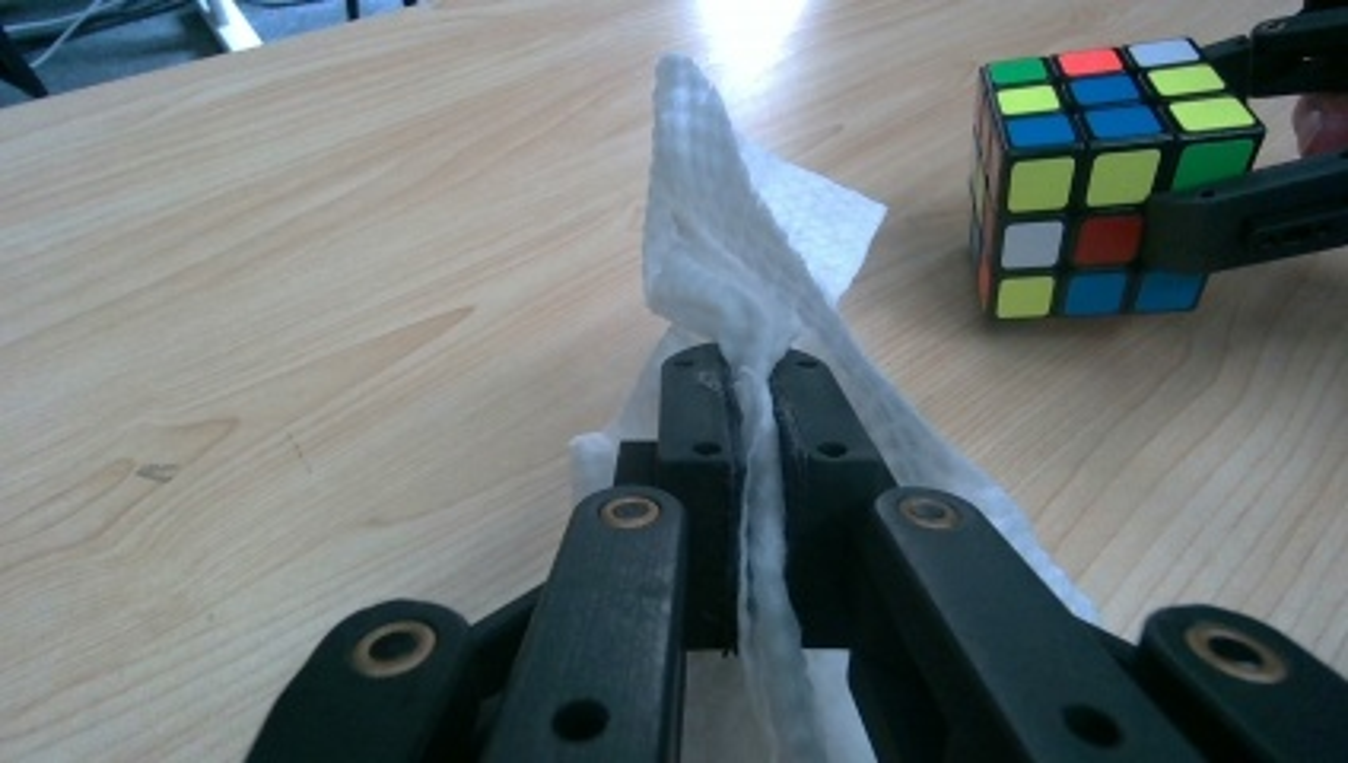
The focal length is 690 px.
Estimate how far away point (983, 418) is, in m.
0.20
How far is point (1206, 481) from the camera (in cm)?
19.4
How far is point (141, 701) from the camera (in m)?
0.14
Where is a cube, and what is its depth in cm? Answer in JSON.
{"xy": [1098, 176], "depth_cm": 17.3}
